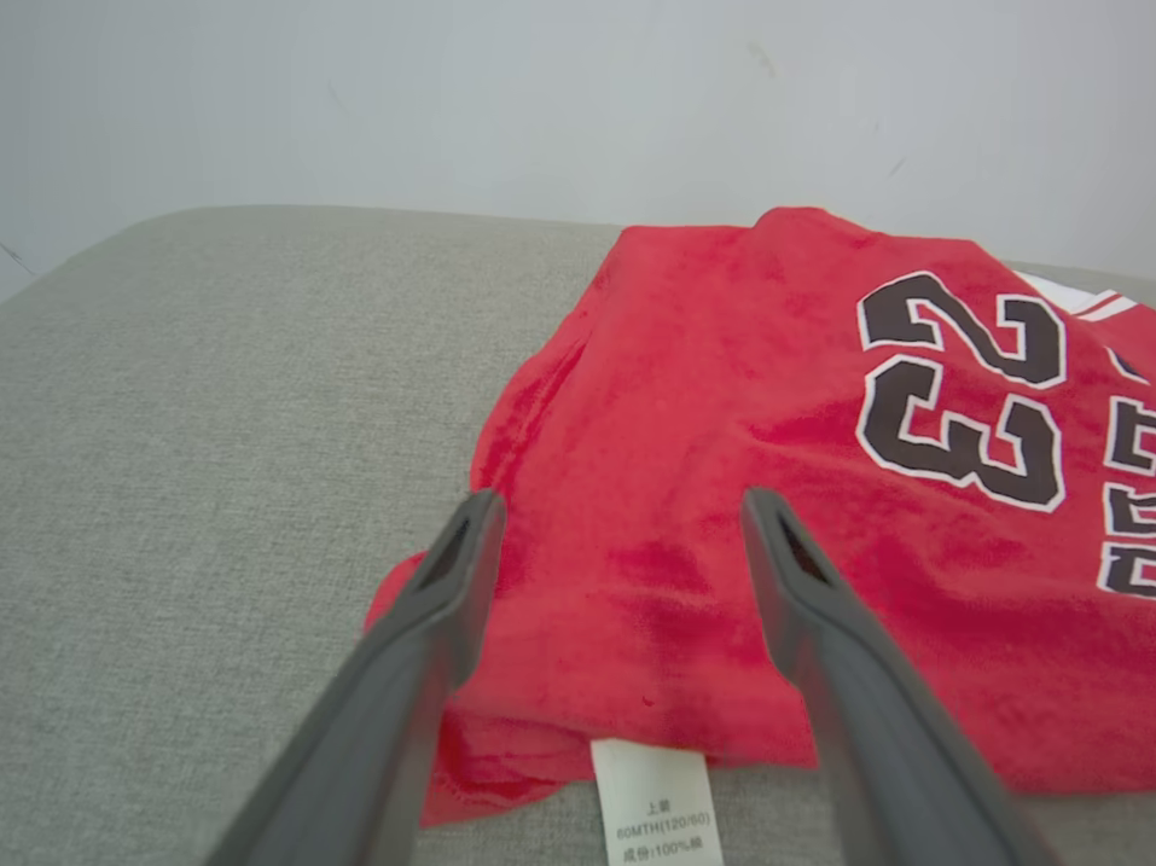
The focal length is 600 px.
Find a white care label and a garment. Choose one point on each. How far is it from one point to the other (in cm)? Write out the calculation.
White care label: at (657, 802), depth: about 13.8 cm
Garment: at (921, 483), depth: about 19.2 cm
Gap in the image plane: about 11.3 cm
Depth gap = 19.2 - 13.8 = 5.4 cm
Straight-line distance = sqrt(gap in the image plane^2 + depth gap^2) = sqrt(11.3^2 + 5.4^2) = 12.5 cm
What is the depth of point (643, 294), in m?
0.267
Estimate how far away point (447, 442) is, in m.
0.218
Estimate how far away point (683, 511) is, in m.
0.177
